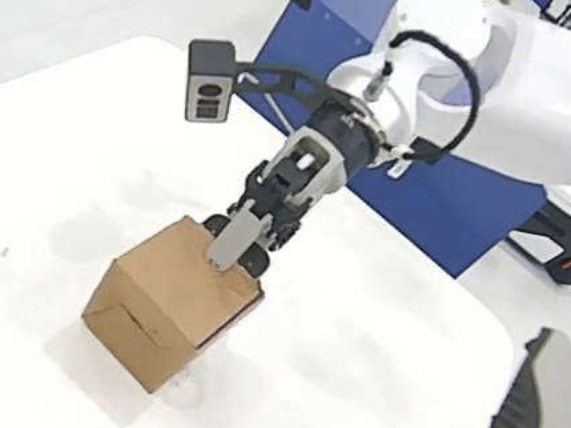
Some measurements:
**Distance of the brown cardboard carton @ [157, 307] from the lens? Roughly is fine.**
0.43 m from the camera.

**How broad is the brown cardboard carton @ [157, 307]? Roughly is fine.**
I'd say 0.10 m.

